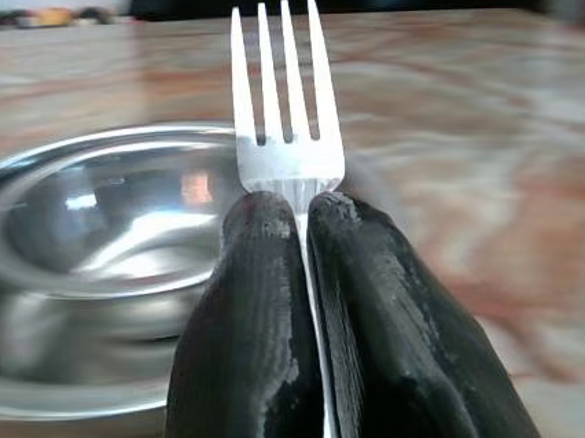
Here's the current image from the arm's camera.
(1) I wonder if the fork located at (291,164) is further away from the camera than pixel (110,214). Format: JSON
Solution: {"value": false}
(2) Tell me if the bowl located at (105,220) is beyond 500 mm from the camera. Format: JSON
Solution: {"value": false}
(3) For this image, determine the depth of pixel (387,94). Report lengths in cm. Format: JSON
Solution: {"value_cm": 46.6}
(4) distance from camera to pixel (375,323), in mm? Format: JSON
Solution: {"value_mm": 65}
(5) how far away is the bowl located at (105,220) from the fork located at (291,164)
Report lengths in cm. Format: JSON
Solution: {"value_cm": 12.3}
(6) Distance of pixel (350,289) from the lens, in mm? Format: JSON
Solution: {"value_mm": 70}
